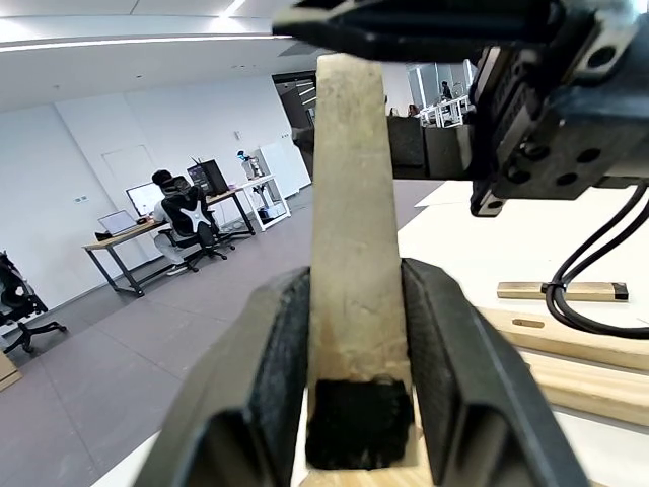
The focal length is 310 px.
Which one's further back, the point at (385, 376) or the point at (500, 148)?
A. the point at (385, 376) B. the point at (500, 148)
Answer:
B. the point at (500, 148)
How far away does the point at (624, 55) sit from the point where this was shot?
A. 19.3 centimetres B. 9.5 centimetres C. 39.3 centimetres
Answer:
B. 9.5 centimetres
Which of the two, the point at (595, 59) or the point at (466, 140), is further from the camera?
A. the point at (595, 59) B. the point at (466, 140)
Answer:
B. the point at (466, 140)
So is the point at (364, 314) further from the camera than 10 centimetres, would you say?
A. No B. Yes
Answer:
A. No
